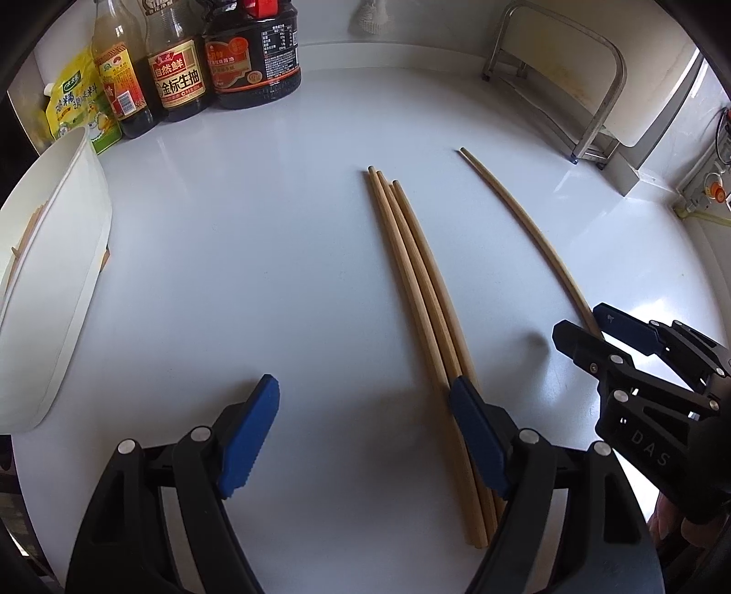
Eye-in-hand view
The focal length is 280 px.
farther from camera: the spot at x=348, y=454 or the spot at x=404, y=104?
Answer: spot at x=404, y=104
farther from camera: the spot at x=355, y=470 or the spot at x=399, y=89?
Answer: spot at x=399, y=89
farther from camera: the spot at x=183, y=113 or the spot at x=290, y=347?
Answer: spot at x=183, y=113
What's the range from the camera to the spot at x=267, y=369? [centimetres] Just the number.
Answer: 12.5
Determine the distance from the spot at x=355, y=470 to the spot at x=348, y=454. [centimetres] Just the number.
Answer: 0.8
